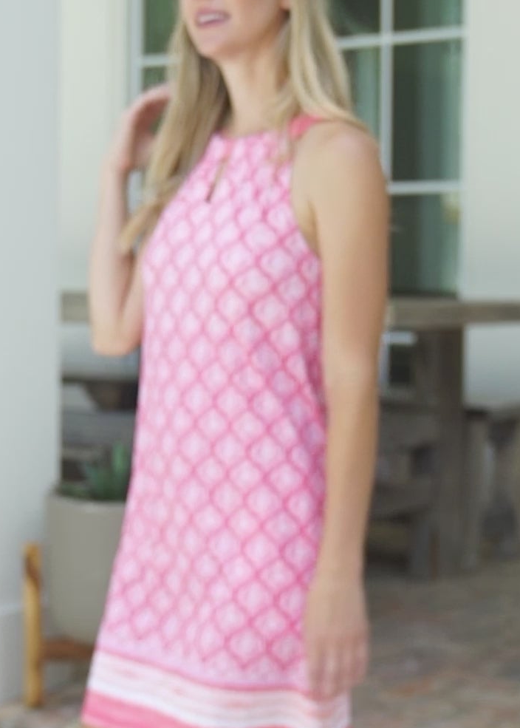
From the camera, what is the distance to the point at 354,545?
1835 millimetres

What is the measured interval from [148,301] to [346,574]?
0.42m

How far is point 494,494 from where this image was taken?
16.1ft

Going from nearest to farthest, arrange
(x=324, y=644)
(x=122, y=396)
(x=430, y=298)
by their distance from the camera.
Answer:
(x=324, y=644), (x=430, y=298), (x=122, y=396)

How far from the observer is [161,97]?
212cm

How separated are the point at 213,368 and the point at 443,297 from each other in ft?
10.4

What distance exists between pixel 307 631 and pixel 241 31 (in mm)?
712

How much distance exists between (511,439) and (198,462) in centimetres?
318

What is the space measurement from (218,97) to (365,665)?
0.74m

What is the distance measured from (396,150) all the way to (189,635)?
12.8 ft

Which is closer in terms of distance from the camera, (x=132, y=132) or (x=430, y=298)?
(x=132, y=132)

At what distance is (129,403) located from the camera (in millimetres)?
5406

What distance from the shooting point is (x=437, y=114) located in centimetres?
545

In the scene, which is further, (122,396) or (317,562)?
(122,396)

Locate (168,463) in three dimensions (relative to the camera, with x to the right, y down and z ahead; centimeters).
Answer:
(-11, 12, 193)

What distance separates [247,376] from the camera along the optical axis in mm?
1871

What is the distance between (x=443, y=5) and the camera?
5.45 meters

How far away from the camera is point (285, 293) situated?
187 centimetres

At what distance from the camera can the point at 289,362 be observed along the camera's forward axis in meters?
1.88

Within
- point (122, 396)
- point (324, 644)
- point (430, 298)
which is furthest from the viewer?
point (122, 396)

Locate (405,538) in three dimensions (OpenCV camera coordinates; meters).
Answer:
(0.45, 0.54, 4.96)

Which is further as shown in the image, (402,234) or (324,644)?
(402,234)

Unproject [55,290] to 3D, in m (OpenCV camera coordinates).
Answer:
(-0.43, -0.16, 3.37)
